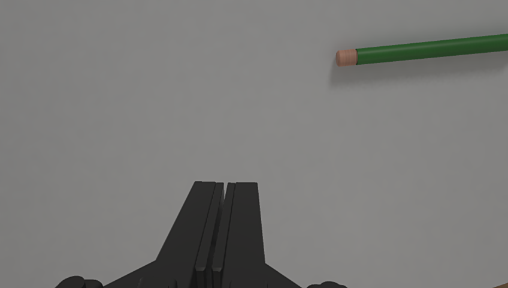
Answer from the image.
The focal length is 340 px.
measured fingertip distance to the pen: 150mm
wrist-cam fingertip alignment to the point at (350, 210): right: 75mm and down: 77mm
claw tip to the point at (456, 225) distance: 209mm
